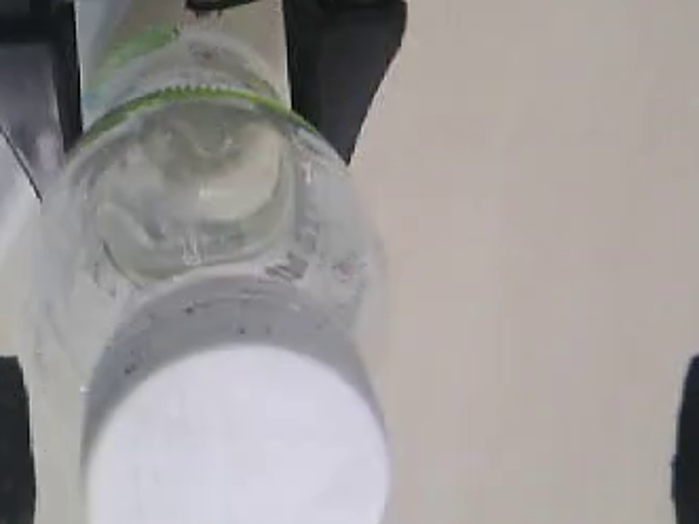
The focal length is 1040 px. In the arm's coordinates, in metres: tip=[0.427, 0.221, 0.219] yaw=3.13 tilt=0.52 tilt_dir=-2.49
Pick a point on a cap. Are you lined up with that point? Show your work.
Cap: pixel (235, 478)
Spot straight below the gripper: (307, 395)
Error right in the image ~ -0.009 m
Error up in the image ~ -0.011 m
Image right, in the arm's axes = (cos(yaw), sin(yaw)) = (cos(3.13), sin(3.13)) = (-1.000, 0.012)
Image up, in the arm's axes = (-sin(yaw), cos(yaw)) = (-0.012, -1.000)
Move = error right * image right + error up * image up = -0.009 * (-1.000, 0.012) + (-0.011) * (-0.012, -1.000) = (0.009, 0.011) m
Goal = tip + move = (0.427, 0.221) + (0.009, 0.011) = (0.436, 0.232) m
Distance to move = sqrt(0.009**2 + 0.011**2) = 0.014 m
Lined up (within 0.02 m)? 0.014 < 0.02, so yes
